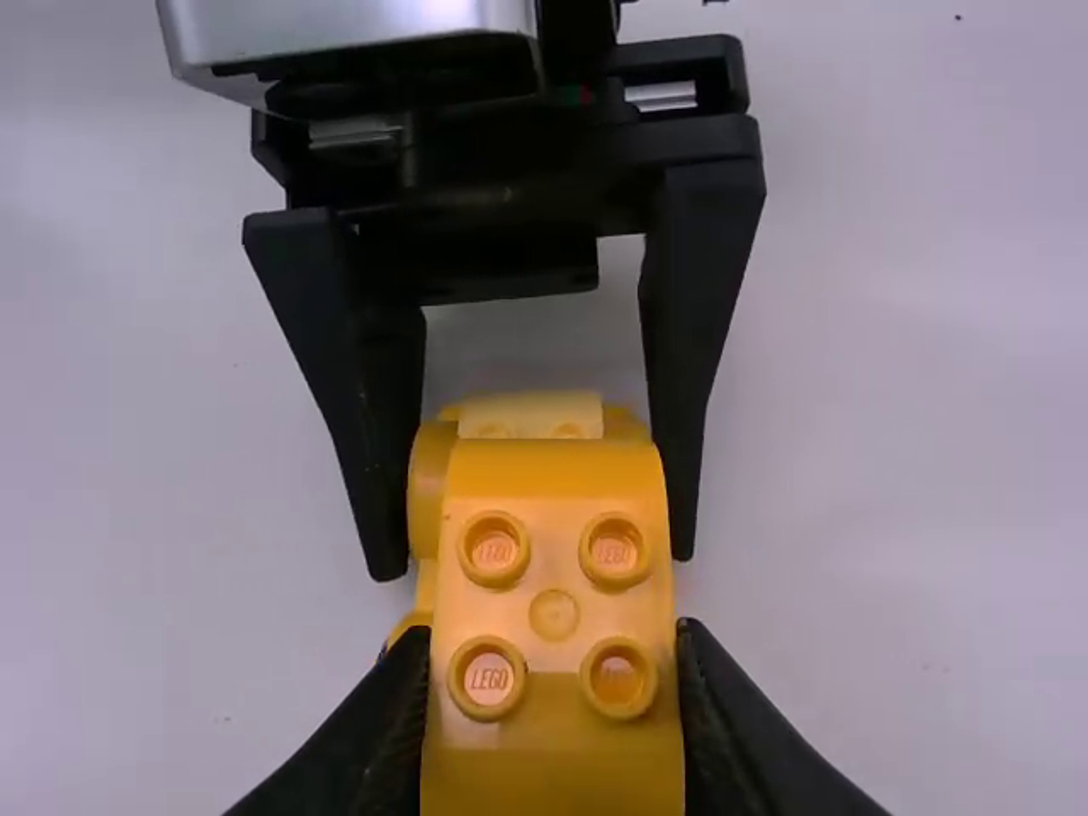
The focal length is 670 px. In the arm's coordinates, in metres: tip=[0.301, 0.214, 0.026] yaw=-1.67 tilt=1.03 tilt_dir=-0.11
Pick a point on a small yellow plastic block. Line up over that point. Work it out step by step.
Small yellow plastic block: at (538, 522)
Going straight down, the gripper lands at: (550, 660)
Gap right in the picture ≈ -0.002 m
Gap up in the picture ≈ 0.016 m
Picture right, in the arm's axes = (cos(yaw), sin(yaw)) = (cos(-1.67), sin(-1.67)) = (-0.099, -0.995)
Picture up, in the arm's axes = (-sin(yaw), cos(yaw)) = (0.995, -0.099)
Move = gap right * picture right + gap up * picture up = -0.002 * (-0.099, -0.995) + 0.016 * (0.995, -0.099) = (0.016, 0.000) m
Goal = tip + move = (0.301, 0.214) + (0.016, 0.000) = (0.317, 0.214) m
Distance to move = sqrt(0.016^2 + 0.000^2) = 0.016 m
Lined up already (within 0.02 m)? 0.016 < 0.02, so yes
